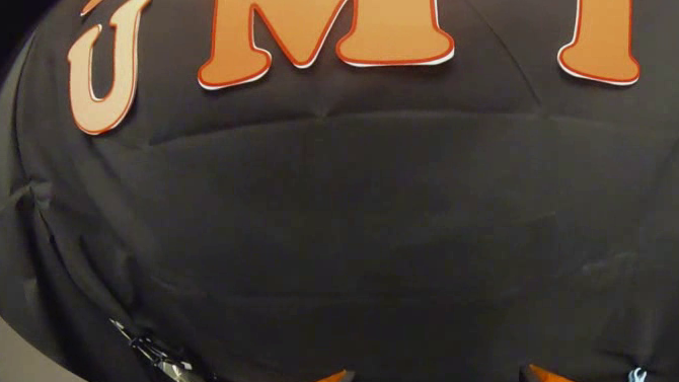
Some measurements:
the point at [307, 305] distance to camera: 647 millimetres
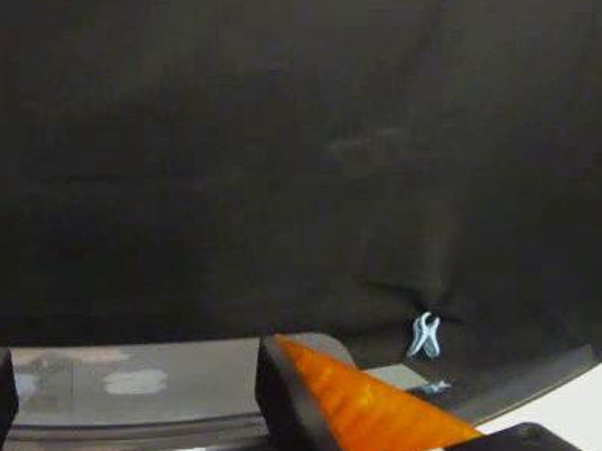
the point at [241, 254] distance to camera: 861 millimetres
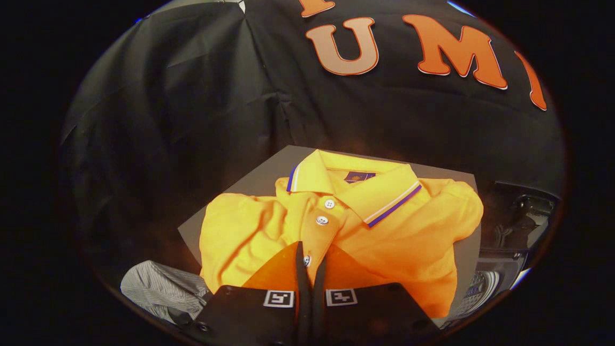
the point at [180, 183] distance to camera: 708 millimetres
